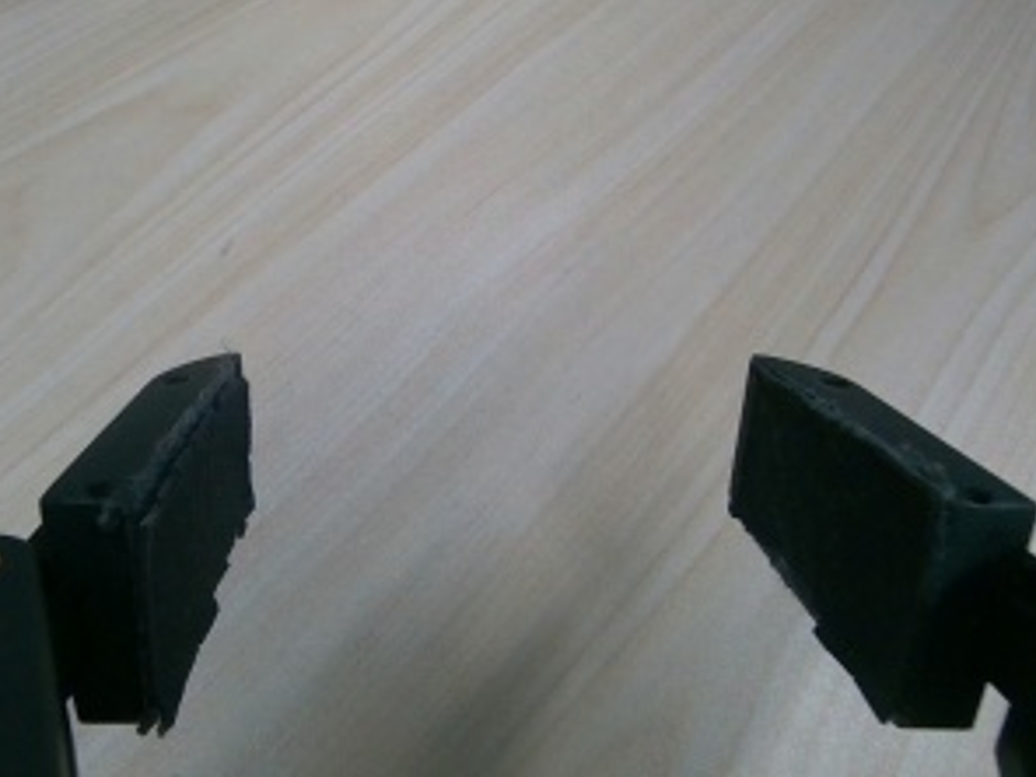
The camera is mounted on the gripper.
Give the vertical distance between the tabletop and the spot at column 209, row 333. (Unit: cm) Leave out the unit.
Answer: 0.0
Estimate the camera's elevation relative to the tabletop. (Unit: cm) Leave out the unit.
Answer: 14.0
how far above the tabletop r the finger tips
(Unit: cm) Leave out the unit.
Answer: 3.8
